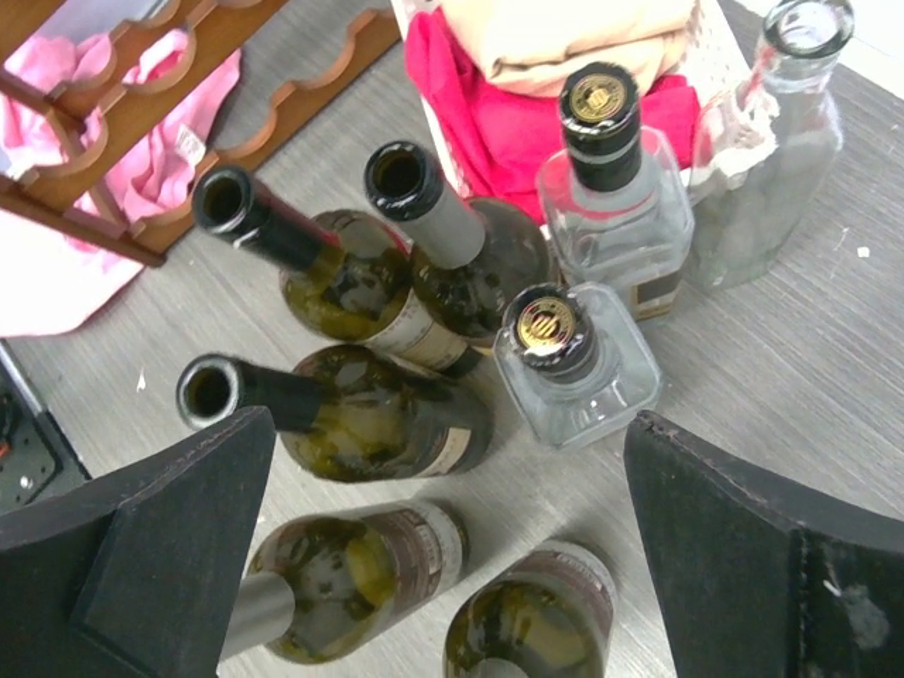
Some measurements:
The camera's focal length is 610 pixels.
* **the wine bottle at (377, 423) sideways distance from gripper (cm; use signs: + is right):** -4
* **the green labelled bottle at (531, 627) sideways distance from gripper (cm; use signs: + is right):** +4
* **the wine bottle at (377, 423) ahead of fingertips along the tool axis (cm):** 8
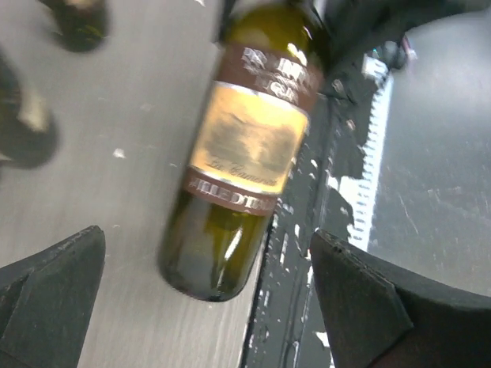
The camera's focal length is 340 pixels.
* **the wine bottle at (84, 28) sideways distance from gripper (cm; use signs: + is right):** -13
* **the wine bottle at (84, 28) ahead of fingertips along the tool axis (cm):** 28
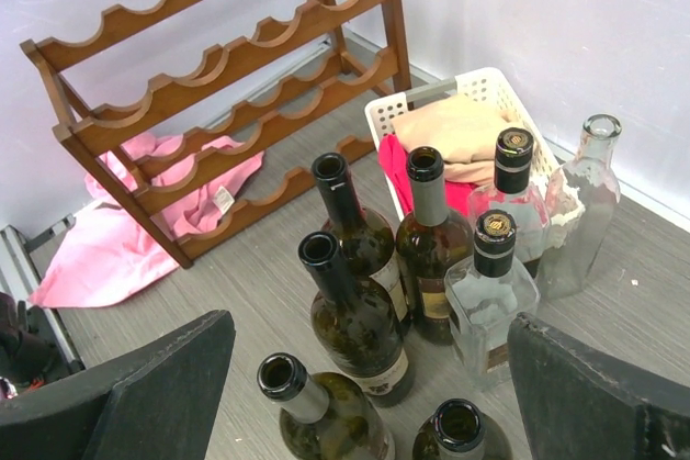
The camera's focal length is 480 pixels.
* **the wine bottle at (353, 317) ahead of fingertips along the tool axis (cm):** 13
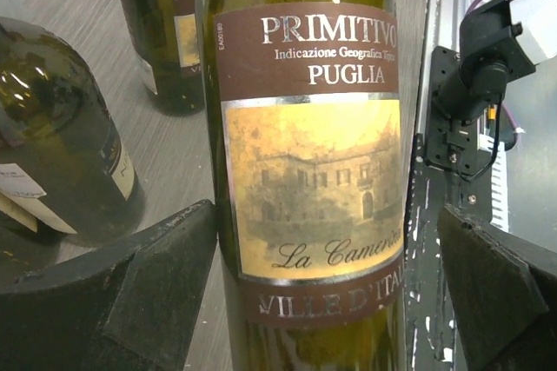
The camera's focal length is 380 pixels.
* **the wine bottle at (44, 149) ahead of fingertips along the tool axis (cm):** 4
